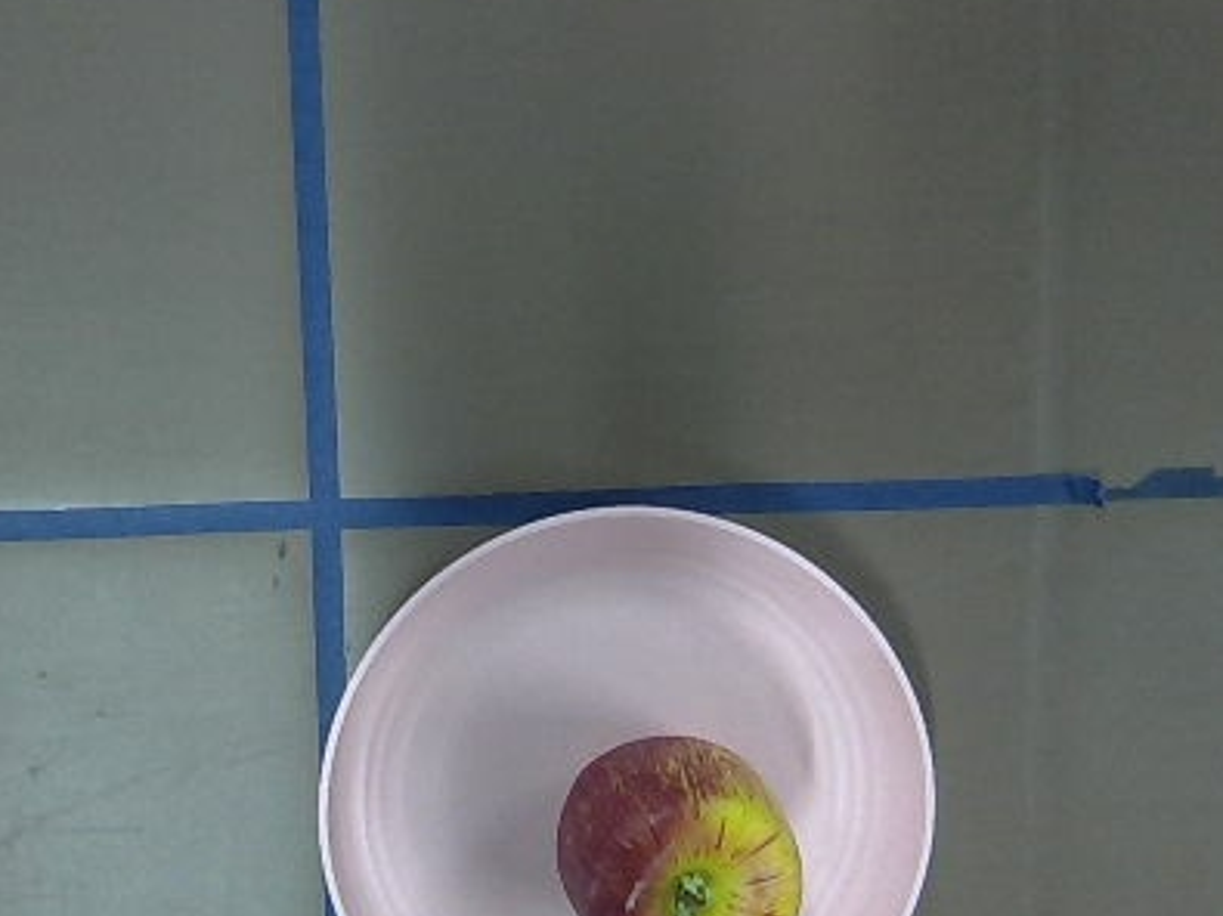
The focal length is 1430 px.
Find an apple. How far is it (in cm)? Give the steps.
Position in the image: (676, 843)
Edges: (558, 863), (800, 863)
Size in the image = 800 − 558 = 242 px
Actual size ≈ 7.3 cm
Depth = focal length × actual size ÷ size in the image = 1430 × 7.3 ÷ 242 = 43.1 cm
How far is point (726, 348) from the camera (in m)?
0.47
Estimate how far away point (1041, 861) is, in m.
0.49
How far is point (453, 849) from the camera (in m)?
0.48
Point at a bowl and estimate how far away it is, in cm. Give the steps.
Position in the image: (586, 632)
Edges: (320, 807), (933, 807)
Size in the image = 933 − 320 = 613 px
Actual size ≈ 19.8 cm
Depth = focal length × actual size ÷ size in the image = 1430 × 19.8 ÷ 613 = 46.2 cm
